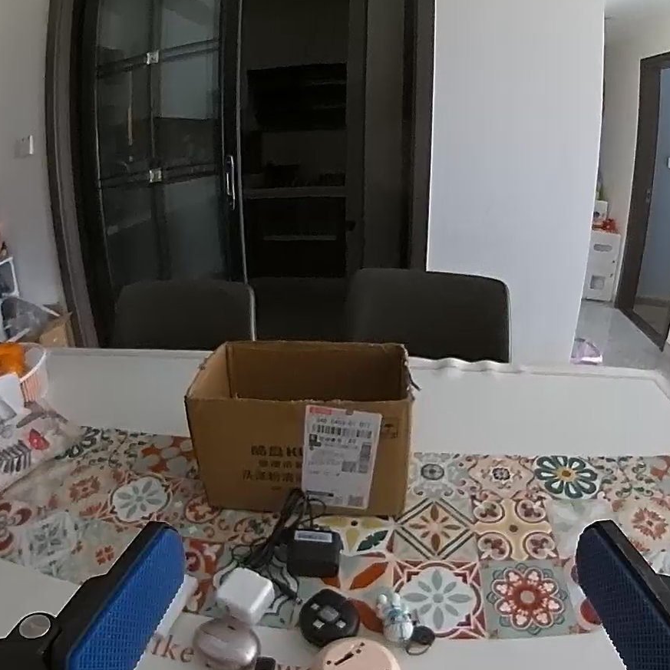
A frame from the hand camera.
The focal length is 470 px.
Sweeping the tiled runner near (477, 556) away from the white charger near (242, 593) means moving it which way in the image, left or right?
right
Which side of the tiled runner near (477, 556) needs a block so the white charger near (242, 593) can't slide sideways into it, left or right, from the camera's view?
left
